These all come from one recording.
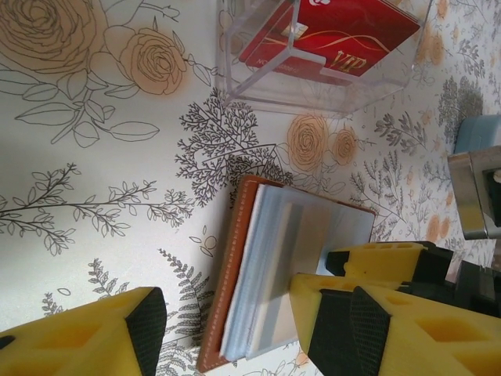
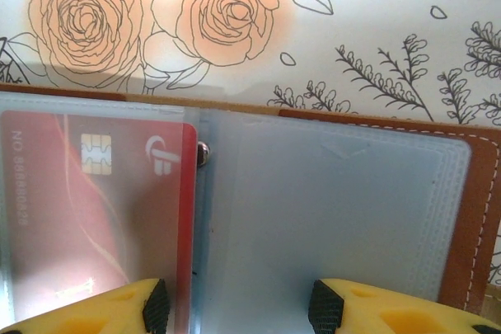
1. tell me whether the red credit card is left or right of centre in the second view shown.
left
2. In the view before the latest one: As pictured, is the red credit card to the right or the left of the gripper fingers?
right
